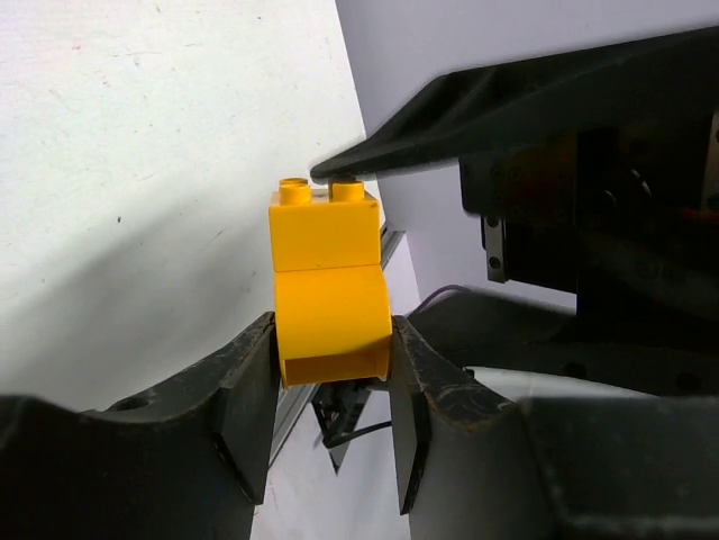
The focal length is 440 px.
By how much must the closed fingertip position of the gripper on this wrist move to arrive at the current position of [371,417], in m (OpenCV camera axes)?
(0.034, 0.186, 0.473)

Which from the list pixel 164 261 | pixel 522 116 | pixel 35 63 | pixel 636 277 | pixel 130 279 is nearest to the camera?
pixel 522 116

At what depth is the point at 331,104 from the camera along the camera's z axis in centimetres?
53.8

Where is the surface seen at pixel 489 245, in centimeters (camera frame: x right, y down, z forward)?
(6.3, -1.3, 20.2)

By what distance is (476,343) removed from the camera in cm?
16.3

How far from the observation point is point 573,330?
6.42 inches

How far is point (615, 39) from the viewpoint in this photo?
1.726ft

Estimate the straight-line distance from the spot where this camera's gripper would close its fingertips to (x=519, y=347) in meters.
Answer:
0.07

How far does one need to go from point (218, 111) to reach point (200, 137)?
3.3 centimetres

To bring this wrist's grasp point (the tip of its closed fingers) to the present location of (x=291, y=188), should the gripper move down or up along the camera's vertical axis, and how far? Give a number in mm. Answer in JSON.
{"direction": "up", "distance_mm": 41}

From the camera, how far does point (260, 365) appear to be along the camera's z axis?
10.8 cm

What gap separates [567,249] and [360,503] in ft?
1.69

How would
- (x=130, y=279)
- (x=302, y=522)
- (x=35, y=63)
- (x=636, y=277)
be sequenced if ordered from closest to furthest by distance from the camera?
(x=636, y=277) < (x=35, y=63) < (x=130, y=279) < (x=302, y=522)

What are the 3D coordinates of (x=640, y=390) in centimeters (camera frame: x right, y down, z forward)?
(9.9, 4.0, 14.8)

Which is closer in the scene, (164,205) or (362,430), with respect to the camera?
(164,205)

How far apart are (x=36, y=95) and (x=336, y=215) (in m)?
0.20

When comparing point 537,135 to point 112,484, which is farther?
point 537,135

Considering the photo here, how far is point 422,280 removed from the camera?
2.673ft

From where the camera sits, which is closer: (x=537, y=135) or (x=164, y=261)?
(x=537, y=135)

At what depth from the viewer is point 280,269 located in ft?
0.43

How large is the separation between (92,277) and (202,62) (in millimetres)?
189

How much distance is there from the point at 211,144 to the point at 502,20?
425mm

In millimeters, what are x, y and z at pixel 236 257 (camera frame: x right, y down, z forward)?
(-96, -14, 368)

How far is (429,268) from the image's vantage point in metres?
0.80

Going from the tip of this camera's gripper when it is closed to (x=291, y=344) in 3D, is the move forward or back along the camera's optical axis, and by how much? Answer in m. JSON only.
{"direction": "back", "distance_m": 0.027}

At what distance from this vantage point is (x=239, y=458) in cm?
8.9
